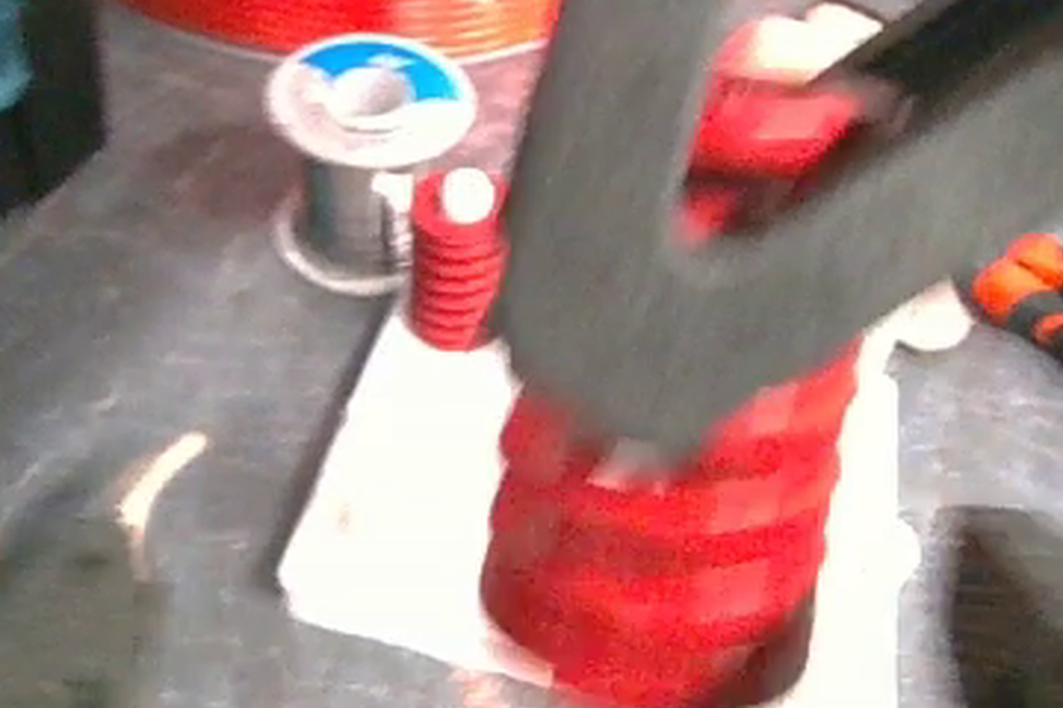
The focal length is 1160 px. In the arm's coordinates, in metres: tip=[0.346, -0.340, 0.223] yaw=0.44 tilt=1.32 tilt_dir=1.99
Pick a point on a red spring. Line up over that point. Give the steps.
Red spring: pixel (459, 252)
Spot straight below the gripper: (561, 626)
Error right in the image ≈ -0.021 m
Error up in the image ≈ 0.197 m
Image right, in the arm's axes = (cos(yaw), sin(yaw)) = (cos(0.44), sin(0.44)) = (0.905, 0.426)
Image up, in the arm's axes = (-sin(yaw), cos(yaw)) = (-0.426, 0.905)
Move = error right × image right + error up × image up = -0.021 × (0.905, 0.426) + 0.197 × (-0.426, 0.905) = (-0.103, 0.169) m
Target = tip + move = (0.346, -0.340) + (-0.103, 0.169) = (0.243, -0.171) m
Length of the move = √((-0.103)² + 0.169²) = 0.198 m
Lined up before the move (within 0.02 m)? 0.198 ≥ 0.02, so no
